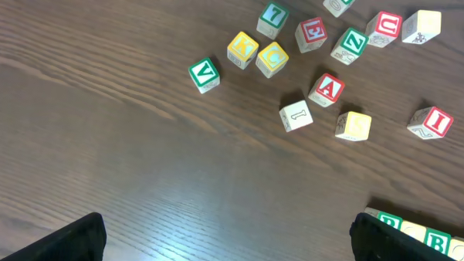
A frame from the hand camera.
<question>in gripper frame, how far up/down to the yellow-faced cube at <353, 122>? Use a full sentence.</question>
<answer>The up/down offset of the yellow-faced cube at <353, 122> from the tool axis, in the gripper's own frame, is 4.5 centimeters down.</answer>
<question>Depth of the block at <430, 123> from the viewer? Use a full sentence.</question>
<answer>The photo places the block at <430, 123> at a depth of 31.0 centimeters.</answer>
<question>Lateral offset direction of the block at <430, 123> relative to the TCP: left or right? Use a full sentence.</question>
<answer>The block at <430, 123> lies to the gripper's right.</answer>
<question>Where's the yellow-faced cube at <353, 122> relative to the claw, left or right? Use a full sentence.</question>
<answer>With the gripper as reference, the yellow-faced cube at <353, 122> sits to the right.</answer>
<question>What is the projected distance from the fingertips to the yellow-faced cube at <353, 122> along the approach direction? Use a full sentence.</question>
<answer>The approach depth from the fingertips to the yellow-faced cube at <353, 122> is about 21.8 centimeters.</answer>
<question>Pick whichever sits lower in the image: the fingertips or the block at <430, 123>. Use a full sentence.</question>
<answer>The fingertips are lower in the image.</answer>
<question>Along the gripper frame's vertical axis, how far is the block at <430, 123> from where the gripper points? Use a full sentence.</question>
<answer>In the tool frame, the vertical correction needed to align with the block at <430, 123> is 4.6 centimeters down.</answer>
